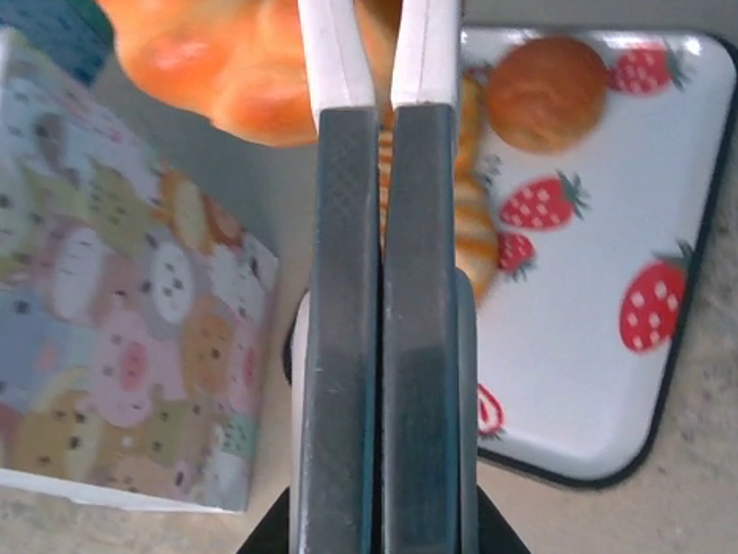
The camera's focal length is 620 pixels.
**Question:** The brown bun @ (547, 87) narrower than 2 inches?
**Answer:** nope

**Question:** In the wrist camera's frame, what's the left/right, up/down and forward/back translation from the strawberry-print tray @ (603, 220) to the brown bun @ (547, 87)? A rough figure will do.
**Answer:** 1 inch to the left, 4 inches up and 0 inches forward

